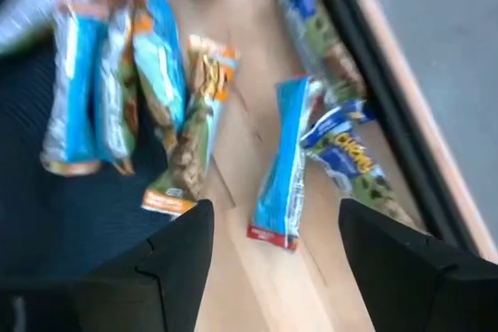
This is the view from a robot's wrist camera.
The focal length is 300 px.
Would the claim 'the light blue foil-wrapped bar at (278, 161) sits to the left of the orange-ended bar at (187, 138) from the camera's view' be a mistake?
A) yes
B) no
A
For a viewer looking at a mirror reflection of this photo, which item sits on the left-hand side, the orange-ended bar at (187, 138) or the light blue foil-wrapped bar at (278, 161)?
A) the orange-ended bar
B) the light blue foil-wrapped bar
B
